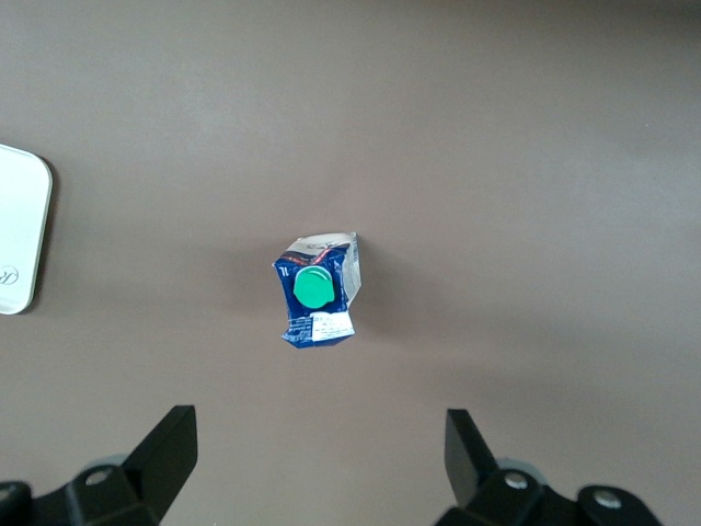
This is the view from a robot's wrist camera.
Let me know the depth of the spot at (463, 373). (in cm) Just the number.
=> 55.2
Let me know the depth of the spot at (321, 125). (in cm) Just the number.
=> 51.3
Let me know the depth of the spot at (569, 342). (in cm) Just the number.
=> 53.8
